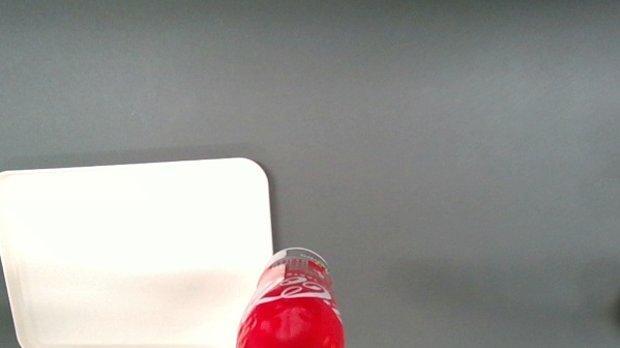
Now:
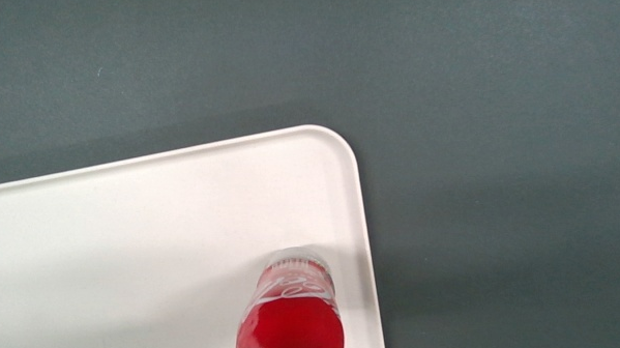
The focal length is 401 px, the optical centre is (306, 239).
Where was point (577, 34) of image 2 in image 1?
[400, 127]
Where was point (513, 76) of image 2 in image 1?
[362, 146]
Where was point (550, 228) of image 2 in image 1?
[382, 240]
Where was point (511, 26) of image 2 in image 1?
[362, 117]
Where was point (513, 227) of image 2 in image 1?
[359, 236]
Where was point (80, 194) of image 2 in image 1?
[105, 181]
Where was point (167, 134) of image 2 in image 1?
[159, 153]
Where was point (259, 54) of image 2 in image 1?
[216, 115]
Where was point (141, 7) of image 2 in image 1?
[154, 82]
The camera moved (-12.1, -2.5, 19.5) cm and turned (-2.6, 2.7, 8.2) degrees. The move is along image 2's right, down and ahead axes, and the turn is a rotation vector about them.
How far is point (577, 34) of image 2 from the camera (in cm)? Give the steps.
Same point in image 1: (400, 127)
Lens distortion: small
With the camera's turn undone = (400, 127) rotated by (2.6, -2.7, -8.2) degrees = (363, 97)
Parallax in x = 363 - 577 = -214 px
Pixels from centre = 363 - 306 = 57 px
Depth = (focal length * move right - pixels from centre * move ahead) / parallax = (401 * (-12.1) - 57 * 19.5) / (-214) = (-4852.1 - 1111.5) / (-214) = -5963.6 / (-214) = 27.9 cm
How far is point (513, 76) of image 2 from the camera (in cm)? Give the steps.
Same point in image 1: (362, 146)
Lens distortion: small
With the camera's turn undone = (362, 146) rotated by (2.6, -2.7, -8.2) degrees = (328, 121)
Parallax in x = 328 - 513 = -185 px
Pixels from centre = 328 - 306 = 22 px
Depth = (focal length * move right - pixels from centre * move ahead) / parallax = (401 * (-12.1) - 22 * 19.5) / (-185) = (-4852.1 - 429) / (-185) = -5281.1 / (-185) = 28.5 cm
